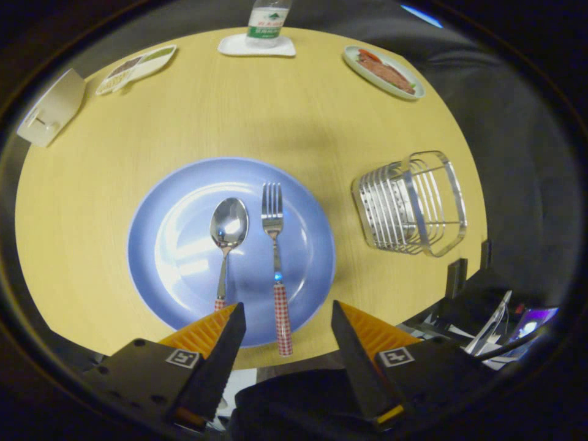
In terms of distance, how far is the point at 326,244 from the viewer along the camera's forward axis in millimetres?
183

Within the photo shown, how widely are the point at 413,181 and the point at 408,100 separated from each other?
0.335 meters

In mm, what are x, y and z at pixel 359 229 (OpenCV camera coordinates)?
(75, 12, 222)

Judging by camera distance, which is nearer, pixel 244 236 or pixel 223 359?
pixel 223 359

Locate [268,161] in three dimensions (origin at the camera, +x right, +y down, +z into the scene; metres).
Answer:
(-0.027, -0.072, 0.202)

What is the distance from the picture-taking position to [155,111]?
0.552 ft

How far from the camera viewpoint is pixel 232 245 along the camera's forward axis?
7.12 inches

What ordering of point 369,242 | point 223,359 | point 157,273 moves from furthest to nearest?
point 369,242
point 157,273
point 223,359

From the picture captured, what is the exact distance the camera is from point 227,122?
0.193 metres

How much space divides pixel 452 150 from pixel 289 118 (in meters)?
0.360

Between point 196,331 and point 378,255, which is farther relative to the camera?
point 378,255

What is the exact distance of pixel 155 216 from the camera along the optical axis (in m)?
0.157

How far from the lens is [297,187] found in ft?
0.586

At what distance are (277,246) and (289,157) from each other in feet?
0.357

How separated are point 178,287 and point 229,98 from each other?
25.3cm

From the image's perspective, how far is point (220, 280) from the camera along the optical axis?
0.553 ft

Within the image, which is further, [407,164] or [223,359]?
[407,164]

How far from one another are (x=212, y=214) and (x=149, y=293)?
112 mm

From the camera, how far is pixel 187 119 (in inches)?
7.11

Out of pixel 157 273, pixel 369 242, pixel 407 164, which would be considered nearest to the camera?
pixel 407 164

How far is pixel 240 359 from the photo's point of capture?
17.2 centimetres

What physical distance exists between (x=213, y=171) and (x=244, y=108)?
0.108 meters

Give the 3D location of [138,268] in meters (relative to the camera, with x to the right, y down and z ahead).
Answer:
(-0.147, 0.050, 0.142)
